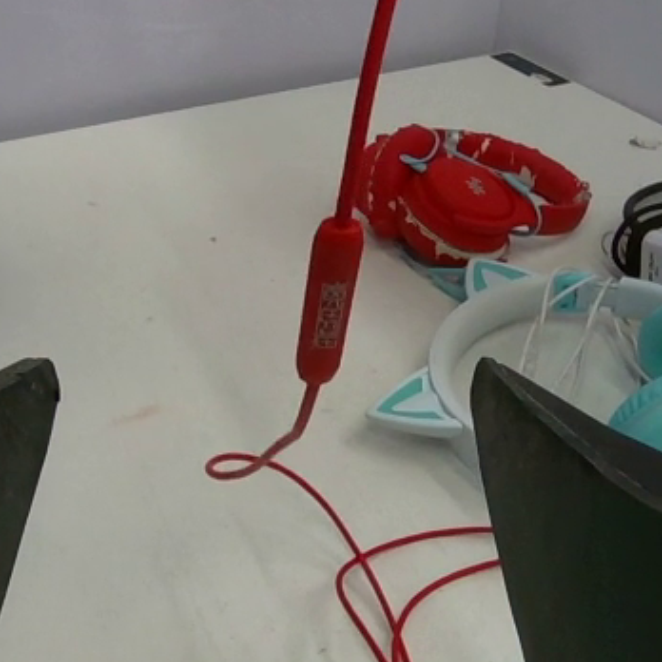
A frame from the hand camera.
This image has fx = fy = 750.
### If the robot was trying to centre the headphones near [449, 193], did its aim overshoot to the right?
no

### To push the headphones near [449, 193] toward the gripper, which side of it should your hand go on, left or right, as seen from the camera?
right

